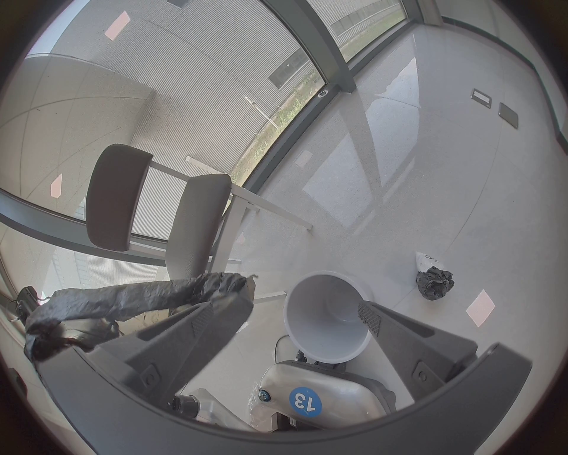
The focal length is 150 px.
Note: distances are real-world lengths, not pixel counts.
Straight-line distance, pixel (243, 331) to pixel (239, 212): 75 cm.
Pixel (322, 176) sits 69 cm from the camera.
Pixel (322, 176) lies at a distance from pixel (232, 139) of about 51 cm.
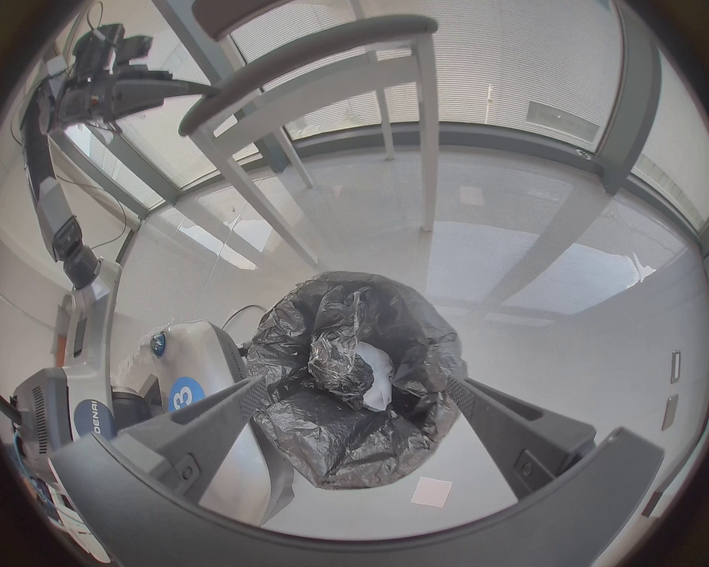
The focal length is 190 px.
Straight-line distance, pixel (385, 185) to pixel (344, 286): 51 cm.
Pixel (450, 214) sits 48 cm from the camera.
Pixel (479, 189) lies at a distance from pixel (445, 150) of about 24 cm.
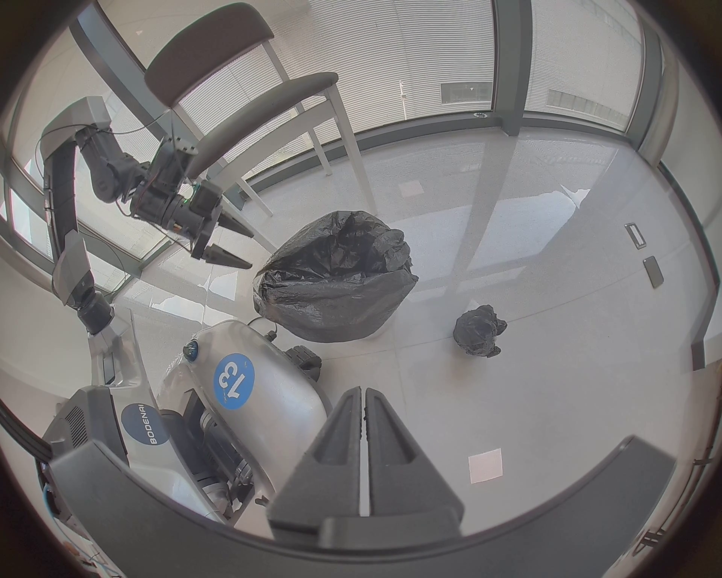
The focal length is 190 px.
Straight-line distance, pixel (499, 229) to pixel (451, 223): 16 cm.
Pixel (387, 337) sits 49 cm from the camera.
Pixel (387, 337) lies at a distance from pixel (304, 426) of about 30 cm.
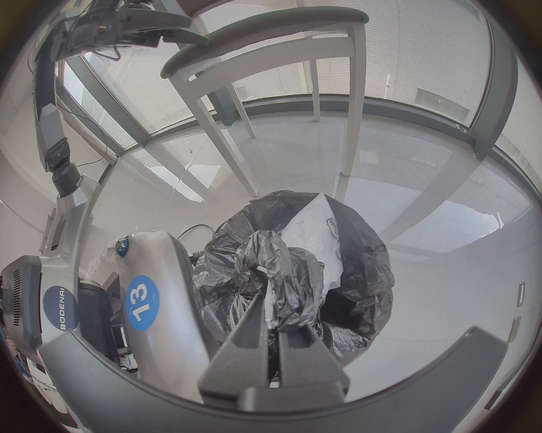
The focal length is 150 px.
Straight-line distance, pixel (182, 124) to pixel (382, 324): 150 cm.
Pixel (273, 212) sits 20 cm from the camera.
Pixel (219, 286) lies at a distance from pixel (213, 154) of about 75 cm.
